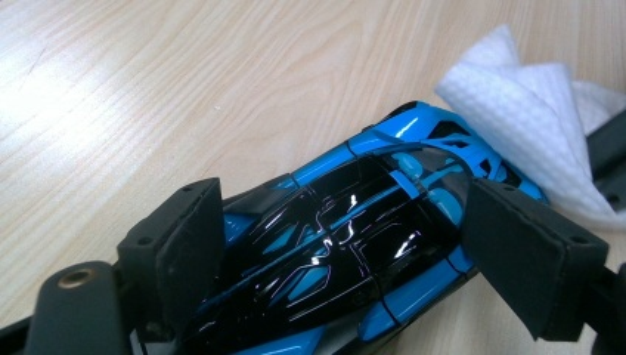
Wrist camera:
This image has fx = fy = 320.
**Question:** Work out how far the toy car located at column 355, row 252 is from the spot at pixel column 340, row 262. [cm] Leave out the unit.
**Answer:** 0.5

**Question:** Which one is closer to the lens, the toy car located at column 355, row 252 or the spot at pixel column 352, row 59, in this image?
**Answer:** toy car located at column 355, row 252

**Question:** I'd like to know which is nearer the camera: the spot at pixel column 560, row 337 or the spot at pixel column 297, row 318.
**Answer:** spot at pixel column 560, row 337

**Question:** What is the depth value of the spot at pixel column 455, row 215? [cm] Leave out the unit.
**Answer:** 9.8

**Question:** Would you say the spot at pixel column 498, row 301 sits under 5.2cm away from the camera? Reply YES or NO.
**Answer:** NO

